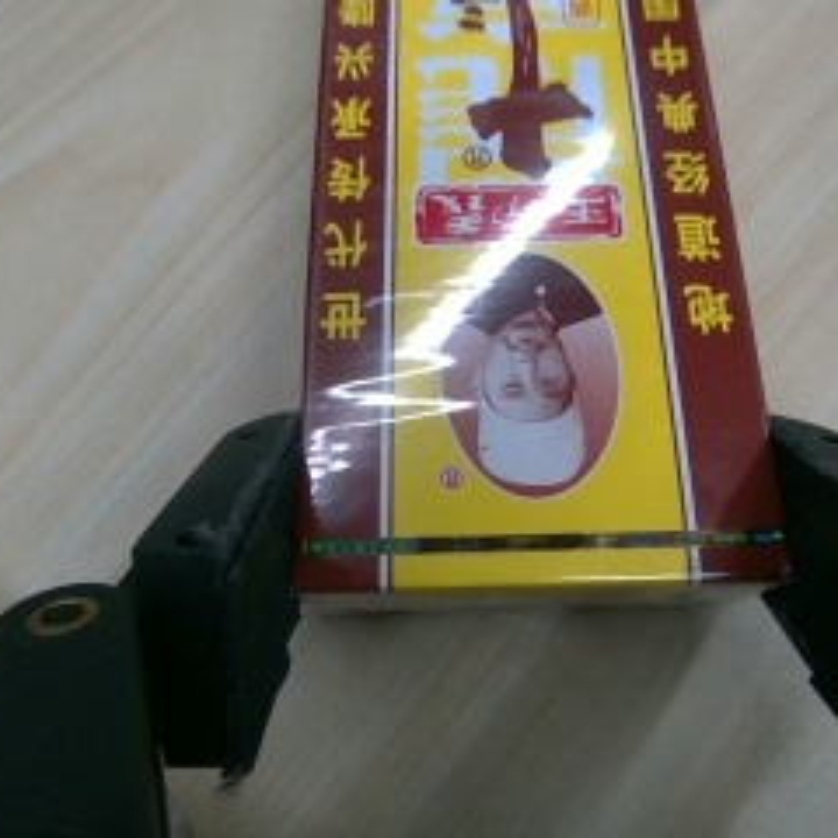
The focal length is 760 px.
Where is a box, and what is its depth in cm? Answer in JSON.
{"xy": [539, 459], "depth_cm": 8.2}
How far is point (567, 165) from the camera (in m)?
0.097
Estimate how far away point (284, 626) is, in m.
0.079
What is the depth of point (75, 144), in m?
0.143
